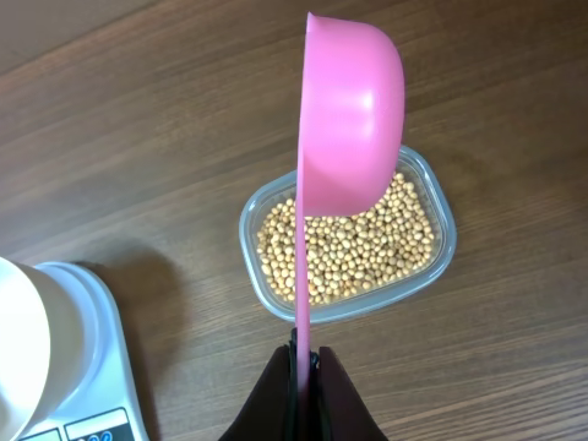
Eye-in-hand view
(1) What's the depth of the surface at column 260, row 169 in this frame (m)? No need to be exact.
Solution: 0.41 meters
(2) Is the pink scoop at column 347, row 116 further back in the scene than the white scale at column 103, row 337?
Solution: no
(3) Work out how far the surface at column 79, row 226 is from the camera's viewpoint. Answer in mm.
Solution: 441 millimeters
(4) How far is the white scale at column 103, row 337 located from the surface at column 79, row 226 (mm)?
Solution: 133 millimeters
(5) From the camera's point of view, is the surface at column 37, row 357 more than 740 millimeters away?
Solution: no
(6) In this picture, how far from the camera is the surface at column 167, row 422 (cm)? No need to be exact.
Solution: 38 centimeters
